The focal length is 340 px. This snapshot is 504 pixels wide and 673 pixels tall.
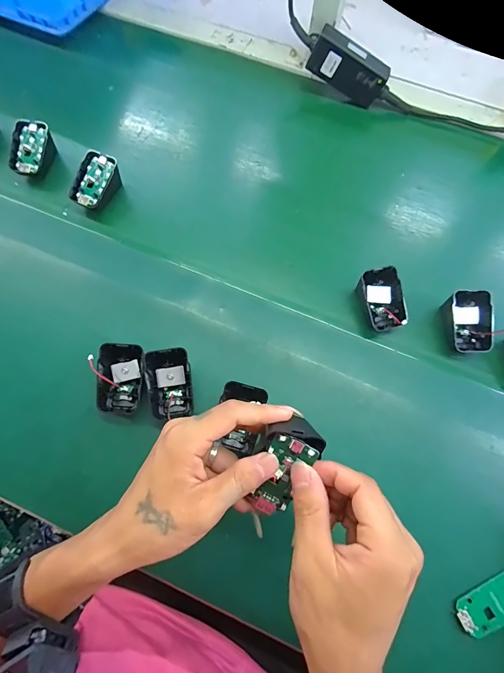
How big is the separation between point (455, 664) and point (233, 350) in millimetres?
344

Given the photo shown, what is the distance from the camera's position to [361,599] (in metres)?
0.185

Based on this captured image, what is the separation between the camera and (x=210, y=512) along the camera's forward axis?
21.6cm

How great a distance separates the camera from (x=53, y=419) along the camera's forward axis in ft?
1.171

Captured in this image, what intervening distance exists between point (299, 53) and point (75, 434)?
26.29 inches

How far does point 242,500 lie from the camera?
26.3 cm

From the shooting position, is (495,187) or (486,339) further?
(495,187)

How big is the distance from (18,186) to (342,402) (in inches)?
19.86

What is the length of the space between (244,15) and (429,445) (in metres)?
0.770

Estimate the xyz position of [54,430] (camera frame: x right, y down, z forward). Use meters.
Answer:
(-0.204, 0.097, 0.353)

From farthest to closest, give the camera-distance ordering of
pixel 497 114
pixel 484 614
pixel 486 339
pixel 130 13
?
1. pixel 130 13
2. pixel 497 114
3. pixel 486 339
4. pixel 484 614

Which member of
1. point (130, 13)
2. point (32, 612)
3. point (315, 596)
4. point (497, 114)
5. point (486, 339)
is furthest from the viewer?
point (130, 13)

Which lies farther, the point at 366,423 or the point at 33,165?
the point at 33,165

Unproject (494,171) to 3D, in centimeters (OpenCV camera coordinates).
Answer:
(40.5, -27.6, 57.0)

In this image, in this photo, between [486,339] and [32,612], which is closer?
[32,612]

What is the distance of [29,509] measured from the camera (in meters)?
0.322

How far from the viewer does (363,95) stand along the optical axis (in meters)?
0.520

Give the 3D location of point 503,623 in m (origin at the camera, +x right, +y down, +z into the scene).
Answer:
(0.224, 0.255, 0.304)

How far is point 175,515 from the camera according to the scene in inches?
8.31

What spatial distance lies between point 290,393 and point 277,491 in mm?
132

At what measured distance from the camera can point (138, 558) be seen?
21.0cm

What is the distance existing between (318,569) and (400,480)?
0.600ft

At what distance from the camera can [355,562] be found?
0.637 feet
